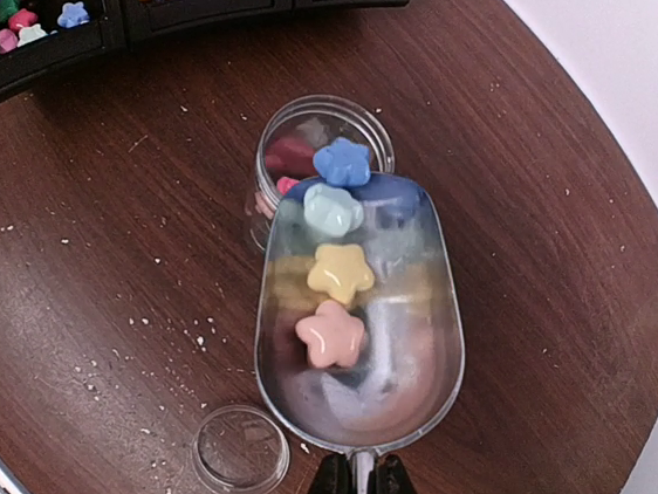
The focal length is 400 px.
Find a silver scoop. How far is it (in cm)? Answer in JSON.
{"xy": [362, 412], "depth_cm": 9.9}
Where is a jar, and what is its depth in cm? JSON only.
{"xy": [309, 123], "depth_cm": 18.1}
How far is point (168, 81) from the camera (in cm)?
26.7
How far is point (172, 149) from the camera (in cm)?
26.1
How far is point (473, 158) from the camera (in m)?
0.346
